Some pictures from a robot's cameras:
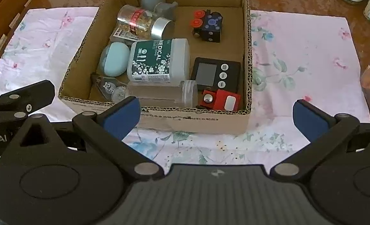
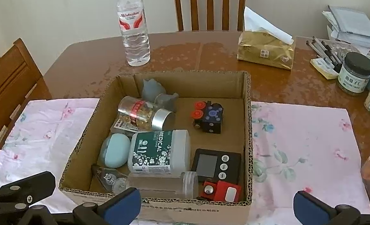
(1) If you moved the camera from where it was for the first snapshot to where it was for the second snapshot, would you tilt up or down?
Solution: Up.
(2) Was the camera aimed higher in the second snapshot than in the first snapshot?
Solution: Yes.
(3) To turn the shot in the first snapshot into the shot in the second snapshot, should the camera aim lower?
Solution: No.
